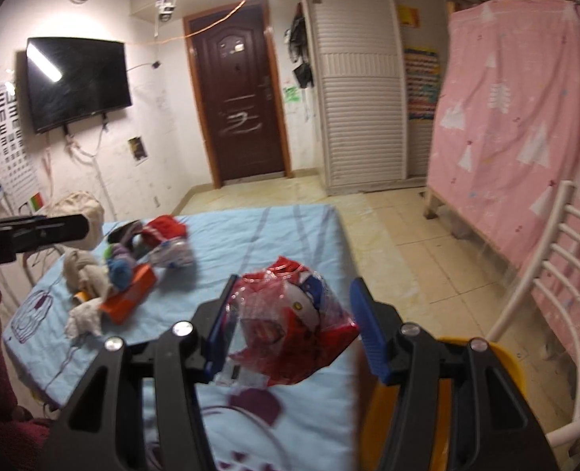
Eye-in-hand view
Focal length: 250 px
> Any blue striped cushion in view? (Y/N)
N.
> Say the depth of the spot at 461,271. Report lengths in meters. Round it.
~1.14 m.
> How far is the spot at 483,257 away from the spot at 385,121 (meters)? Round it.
~1.34 m.
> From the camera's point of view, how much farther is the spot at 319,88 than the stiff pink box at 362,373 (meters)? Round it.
I'd need a view that shows the stiff pink box, and this one doesn't.
